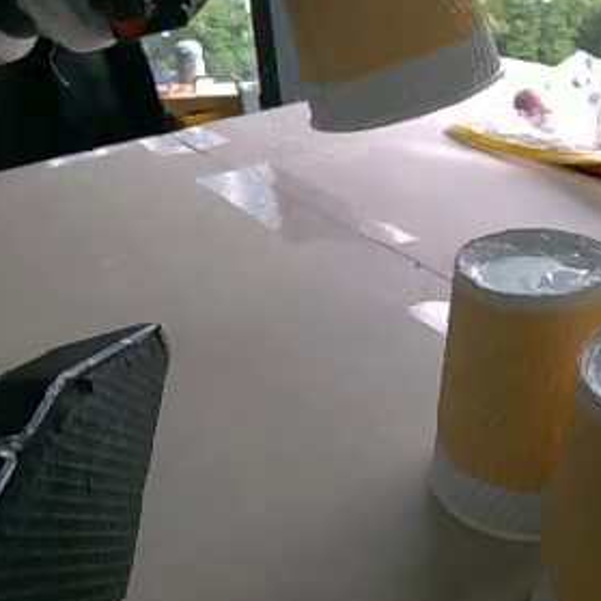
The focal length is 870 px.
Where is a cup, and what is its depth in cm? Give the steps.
Position in the image: (535, 291)
Opposite edges: (508, 537), (543, 229)
Span in pixels = √((543 - 508)² + (537 - 229)²) = 310 px
Real span ≈ 10.3 cm
Distance = focal length · real span / span in pixels = 870 · 10.3 / 310 = 28.9 cm
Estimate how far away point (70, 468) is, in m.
0.07
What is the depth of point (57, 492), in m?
0.07
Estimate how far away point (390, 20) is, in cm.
28.4
